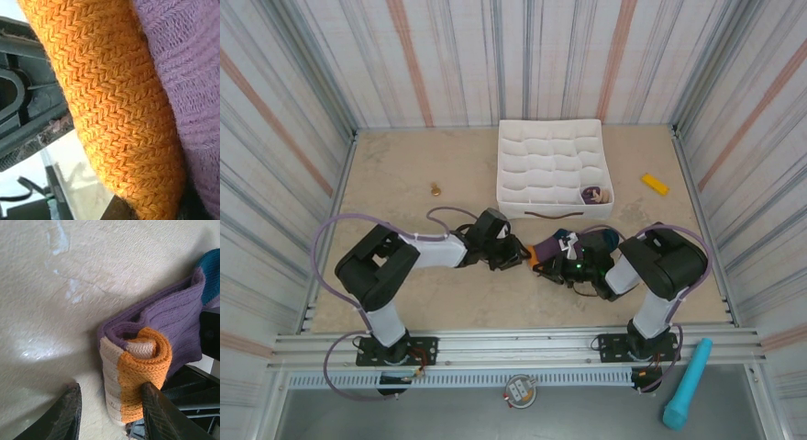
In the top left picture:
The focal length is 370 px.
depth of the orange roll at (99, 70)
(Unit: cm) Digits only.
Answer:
7.8
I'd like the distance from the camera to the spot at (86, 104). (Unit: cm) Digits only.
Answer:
8.0
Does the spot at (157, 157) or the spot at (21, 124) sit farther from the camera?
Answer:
spot at (21, 124)
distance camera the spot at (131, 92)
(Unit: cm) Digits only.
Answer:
7.9
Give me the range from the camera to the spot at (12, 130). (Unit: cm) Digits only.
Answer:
10.4
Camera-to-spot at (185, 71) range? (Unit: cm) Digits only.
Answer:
7.4
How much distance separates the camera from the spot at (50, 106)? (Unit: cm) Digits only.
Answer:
9.9
